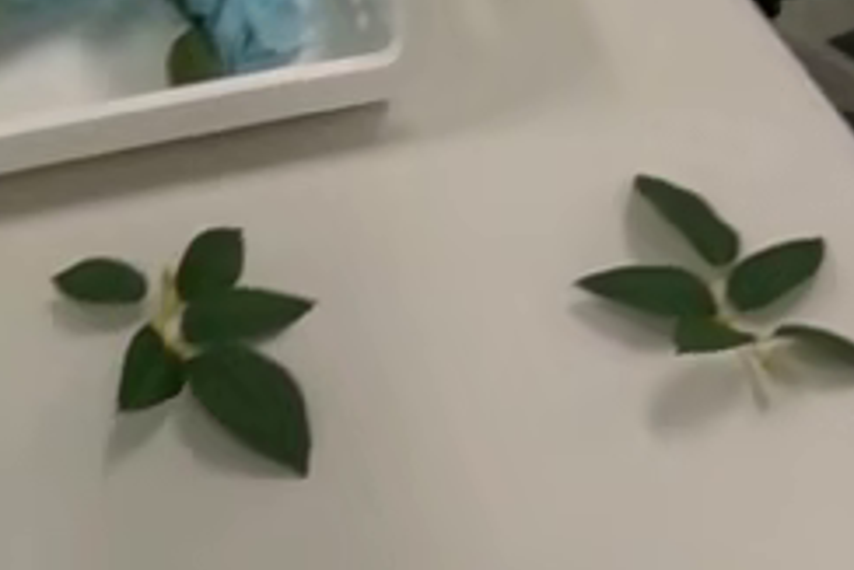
breadth of the broad green leaf at (253,396) (inches) = 1.4
the broad green leaf at (253,396) camera range (inches) = 22.5
